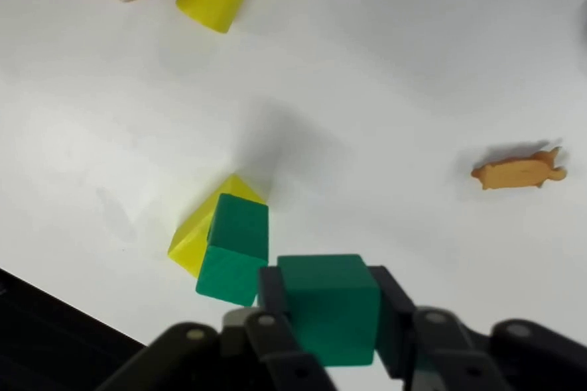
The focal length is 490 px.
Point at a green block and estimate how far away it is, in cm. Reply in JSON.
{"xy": [329, 282], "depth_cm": 15.3}
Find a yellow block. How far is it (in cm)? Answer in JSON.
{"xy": [188, 247], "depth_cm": 29.6}
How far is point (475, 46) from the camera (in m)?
0.257
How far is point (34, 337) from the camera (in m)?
1.345
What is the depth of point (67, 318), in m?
1.301
